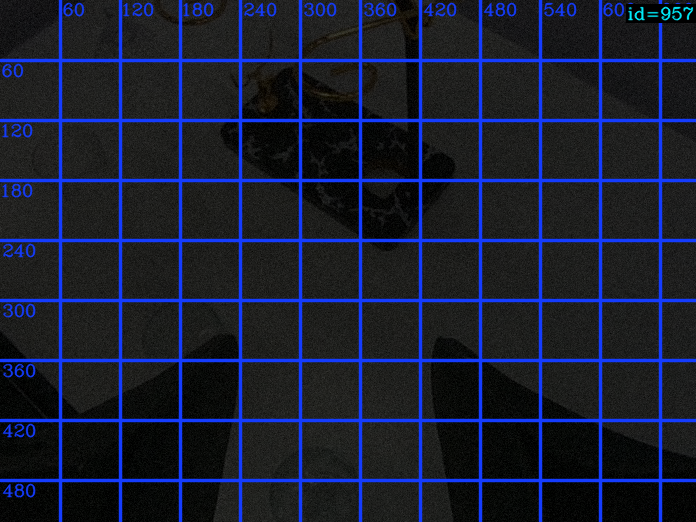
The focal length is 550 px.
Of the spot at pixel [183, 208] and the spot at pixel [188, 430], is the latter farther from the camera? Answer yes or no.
No.
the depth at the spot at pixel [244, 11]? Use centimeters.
76.3 centimetres.
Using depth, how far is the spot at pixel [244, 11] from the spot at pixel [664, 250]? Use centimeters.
61.3 centimetres.
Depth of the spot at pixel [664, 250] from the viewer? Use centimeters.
60.3 centimetres.
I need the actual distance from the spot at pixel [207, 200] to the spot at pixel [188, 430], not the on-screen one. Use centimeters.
57.4 centimetres.
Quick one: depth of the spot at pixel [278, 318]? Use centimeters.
58.0 centimetres.
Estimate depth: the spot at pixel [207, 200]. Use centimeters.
64.8 centimetres.
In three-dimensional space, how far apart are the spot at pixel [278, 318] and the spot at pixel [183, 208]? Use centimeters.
18.2 centimetres.
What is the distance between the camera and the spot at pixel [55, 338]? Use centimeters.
57.7 centimetres.
